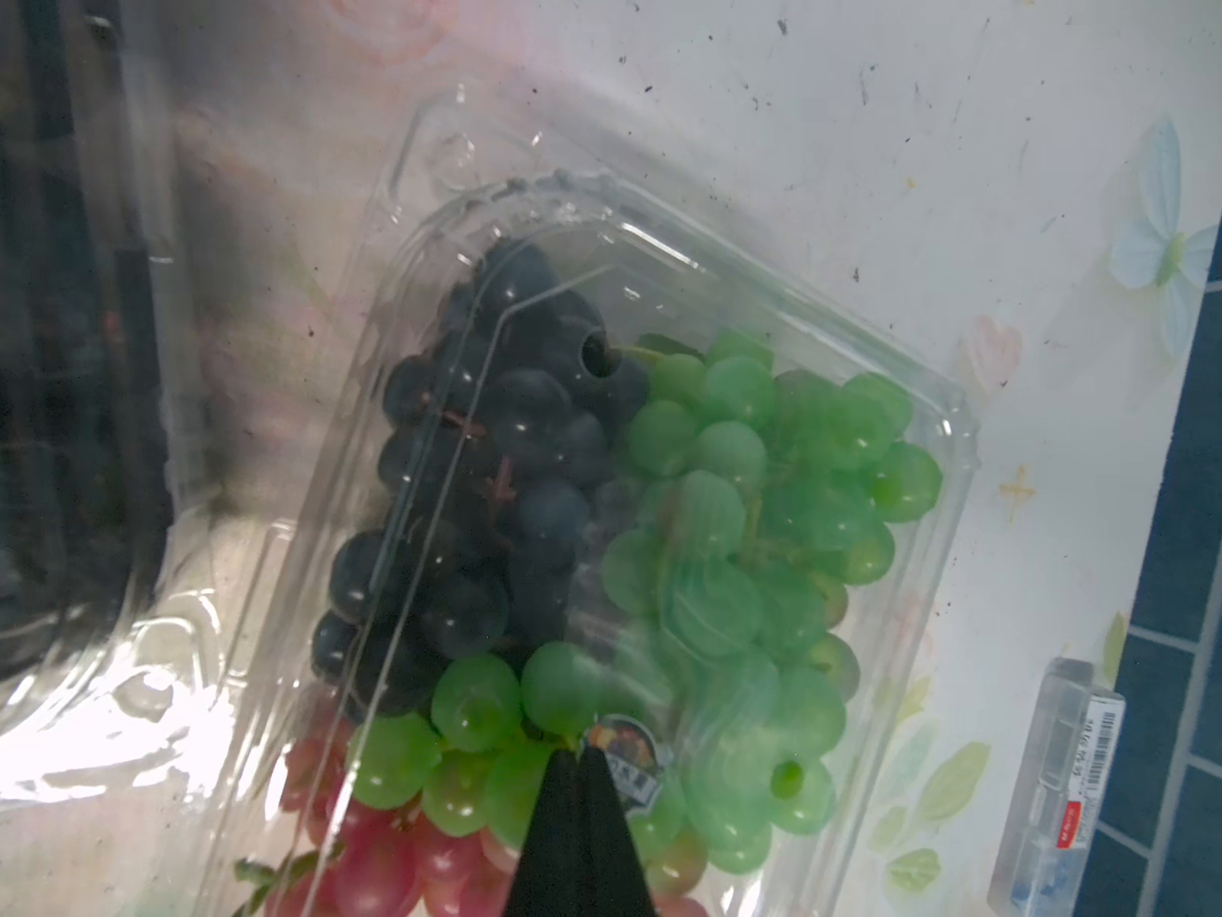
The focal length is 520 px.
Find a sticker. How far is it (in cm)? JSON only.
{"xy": [1105, 708], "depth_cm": 27.0}
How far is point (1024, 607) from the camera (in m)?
0.264
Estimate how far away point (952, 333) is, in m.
0.233
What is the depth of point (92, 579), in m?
0.097
